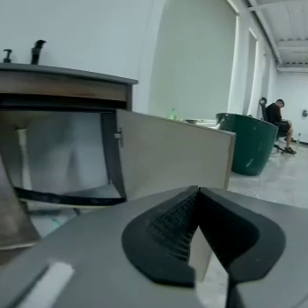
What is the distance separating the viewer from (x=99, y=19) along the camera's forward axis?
55.4 cm

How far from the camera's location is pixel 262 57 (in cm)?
183.3

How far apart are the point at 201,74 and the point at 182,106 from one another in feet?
1.554

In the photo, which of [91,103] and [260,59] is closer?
[91,103]

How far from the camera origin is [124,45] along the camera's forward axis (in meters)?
0.691

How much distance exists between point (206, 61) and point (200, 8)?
0.688 metres

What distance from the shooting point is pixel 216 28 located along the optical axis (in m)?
1.142

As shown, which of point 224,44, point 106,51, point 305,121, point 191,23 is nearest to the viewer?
point 106,51

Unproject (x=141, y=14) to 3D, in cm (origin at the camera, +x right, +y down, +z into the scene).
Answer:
(-16.6, -91.6, 63.9)

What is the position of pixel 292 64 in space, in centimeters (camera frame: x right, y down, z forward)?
(394.9, -254.3, 193.7)

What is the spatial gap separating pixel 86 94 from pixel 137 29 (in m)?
0.735

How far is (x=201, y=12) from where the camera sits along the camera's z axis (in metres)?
0.946

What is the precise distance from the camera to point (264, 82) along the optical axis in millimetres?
2238

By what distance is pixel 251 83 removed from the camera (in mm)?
2022

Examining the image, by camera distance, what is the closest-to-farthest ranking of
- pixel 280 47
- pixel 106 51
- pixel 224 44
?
1. pixel 106 51
2. pixel 224 44
3. pixel 280 47

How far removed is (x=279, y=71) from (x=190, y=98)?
4.088 meters

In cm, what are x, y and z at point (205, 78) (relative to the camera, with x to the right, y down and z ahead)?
(56.7, -88.1, 131.4)

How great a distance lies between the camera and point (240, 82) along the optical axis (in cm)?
163.6

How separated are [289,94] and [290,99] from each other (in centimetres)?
17.9

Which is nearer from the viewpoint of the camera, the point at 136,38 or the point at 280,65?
the point at 136,38

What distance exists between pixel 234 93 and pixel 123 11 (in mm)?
1914

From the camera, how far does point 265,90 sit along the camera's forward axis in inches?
91.91

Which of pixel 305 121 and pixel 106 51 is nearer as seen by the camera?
pixel 106 51
